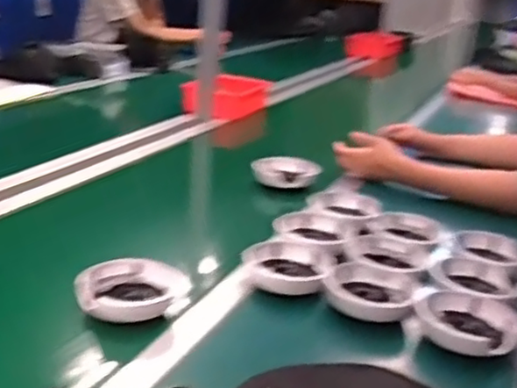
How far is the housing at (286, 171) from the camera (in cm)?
129.8
